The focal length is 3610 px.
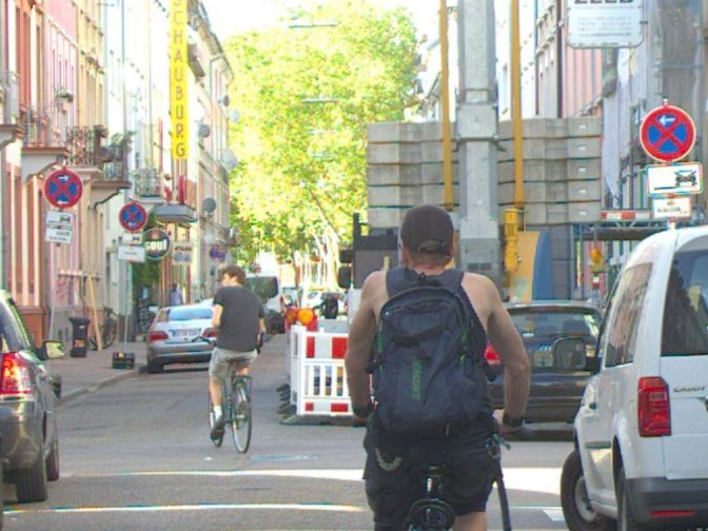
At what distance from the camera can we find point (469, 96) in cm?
4882

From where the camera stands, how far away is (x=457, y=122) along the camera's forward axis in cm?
4951

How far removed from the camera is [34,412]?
25.9 m

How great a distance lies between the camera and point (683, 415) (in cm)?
1836

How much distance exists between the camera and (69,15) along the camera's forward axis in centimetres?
7805

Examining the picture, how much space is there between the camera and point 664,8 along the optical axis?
51418 millimetres

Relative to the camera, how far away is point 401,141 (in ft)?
163
